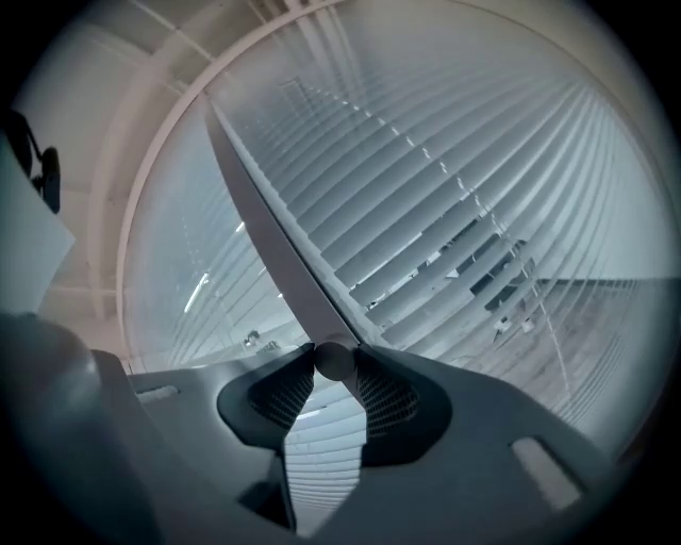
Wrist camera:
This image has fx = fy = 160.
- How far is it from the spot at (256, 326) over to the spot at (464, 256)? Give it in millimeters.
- 248 mm
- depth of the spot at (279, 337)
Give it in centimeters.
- 19 cm
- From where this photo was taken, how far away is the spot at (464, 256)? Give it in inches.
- 4 in
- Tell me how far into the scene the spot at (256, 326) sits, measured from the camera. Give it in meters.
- 0.20 m
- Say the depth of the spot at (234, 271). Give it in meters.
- 0.22 m
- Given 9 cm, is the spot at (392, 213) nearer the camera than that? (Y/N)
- N
